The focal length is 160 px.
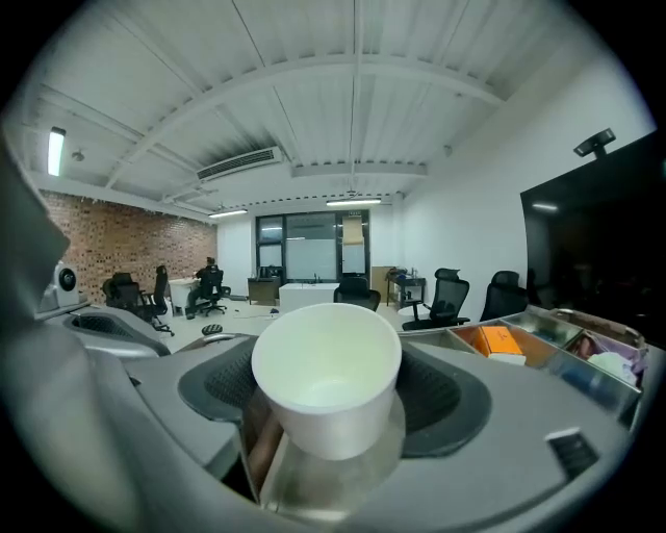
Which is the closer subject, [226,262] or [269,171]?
[269,171]

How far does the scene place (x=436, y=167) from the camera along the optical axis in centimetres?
203.7

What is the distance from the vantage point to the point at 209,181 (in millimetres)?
2053

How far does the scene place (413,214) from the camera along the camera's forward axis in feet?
10.264

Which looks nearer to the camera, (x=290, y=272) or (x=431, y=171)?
(x=431, y=171)

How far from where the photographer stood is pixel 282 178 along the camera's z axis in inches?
107.29

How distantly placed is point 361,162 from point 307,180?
1218 mm

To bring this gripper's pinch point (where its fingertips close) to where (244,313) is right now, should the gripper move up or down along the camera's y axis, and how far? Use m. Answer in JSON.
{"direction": "down", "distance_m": 1.094}

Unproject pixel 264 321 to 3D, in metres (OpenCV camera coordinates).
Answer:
(-1.312, 1.165, 3.041)

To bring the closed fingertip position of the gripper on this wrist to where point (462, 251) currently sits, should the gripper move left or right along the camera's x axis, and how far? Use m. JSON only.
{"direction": "right", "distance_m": 1.782}

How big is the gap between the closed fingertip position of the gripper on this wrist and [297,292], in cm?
361.2

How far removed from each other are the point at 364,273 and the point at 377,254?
2.256 ft

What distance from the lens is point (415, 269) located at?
3.110 meters

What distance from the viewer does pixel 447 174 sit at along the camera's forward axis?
5.899 ft

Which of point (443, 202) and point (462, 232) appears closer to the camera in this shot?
point (462, 232)

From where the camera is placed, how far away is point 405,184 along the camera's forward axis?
3.136 metres

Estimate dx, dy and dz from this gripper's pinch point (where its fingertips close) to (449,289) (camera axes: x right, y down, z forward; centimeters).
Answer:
(145.2, 24.2, 148.8)

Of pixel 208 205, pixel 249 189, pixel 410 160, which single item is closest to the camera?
pixel 410 160

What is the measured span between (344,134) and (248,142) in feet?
4.437

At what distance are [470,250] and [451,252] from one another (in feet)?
1.331

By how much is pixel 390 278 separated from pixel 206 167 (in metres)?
4.070

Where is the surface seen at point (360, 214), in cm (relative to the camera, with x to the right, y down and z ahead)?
(93.9, -145.0, 436.1)

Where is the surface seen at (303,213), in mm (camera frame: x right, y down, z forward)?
(-739, -1541, 4558)

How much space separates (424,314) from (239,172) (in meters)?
3.402

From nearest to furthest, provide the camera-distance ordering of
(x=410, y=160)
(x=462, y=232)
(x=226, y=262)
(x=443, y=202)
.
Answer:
(x=462, y=232) → (x=443, y=202) → (x=410, y=160) → (x=226, y=262)

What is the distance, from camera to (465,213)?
1.574 m

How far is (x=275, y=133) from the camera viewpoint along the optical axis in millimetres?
1660
